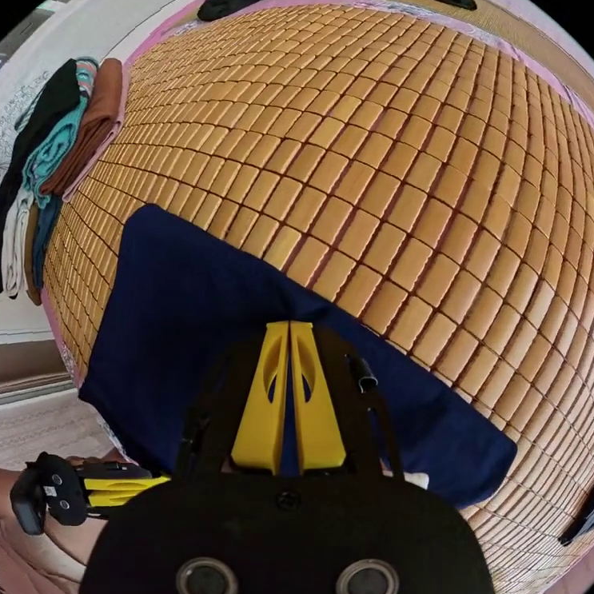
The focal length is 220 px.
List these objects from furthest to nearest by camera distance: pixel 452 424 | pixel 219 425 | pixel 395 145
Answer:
1. pixel 395 145
2. pixel 452 424
3. pixel 219 425

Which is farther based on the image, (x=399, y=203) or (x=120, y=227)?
(x=120, y=227)

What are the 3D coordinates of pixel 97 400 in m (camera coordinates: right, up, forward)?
(-0.322, -0.156, 0.244)

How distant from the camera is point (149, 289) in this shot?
0.210m

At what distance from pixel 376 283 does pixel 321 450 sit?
12.9 centimetres

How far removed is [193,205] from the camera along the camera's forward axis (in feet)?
0.678

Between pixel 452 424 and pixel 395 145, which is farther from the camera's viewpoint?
pixel 395 145

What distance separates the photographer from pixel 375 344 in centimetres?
15.0

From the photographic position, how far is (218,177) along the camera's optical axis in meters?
0.201

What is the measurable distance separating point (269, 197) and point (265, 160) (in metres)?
0.043

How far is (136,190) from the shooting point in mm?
239

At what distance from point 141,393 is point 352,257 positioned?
27.4 centimetres

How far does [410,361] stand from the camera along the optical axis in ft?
0.467

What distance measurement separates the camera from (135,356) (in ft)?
0.706

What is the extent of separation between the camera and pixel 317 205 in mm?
175

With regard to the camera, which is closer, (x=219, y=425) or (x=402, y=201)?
(x=219, y=425)

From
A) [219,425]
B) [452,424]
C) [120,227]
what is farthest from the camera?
[120,227]

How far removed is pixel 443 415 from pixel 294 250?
0.173 meters

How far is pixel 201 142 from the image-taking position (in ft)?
0.696

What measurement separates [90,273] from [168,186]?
19.4 centimetres

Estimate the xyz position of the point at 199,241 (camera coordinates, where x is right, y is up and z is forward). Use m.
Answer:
(-0.089, 0.052, 0.192)

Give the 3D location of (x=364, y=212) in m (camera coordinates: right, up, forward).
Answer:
(0.053, 0.067, 0.166)

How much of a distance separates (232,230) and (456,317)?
0.198 metres
